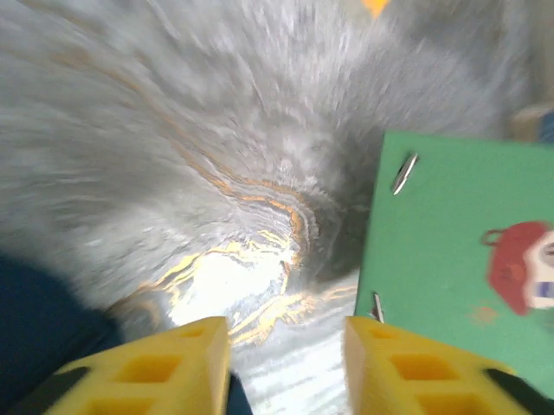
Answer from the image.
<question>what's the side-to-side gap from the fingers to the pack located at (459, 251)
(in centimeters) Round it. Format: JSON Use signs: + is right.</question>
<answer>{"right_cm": 7}</answer>
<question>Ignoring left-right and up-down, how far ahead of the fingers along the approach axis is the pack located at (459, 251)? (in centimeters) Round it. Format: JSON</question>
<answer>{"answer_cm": 4}</answer>
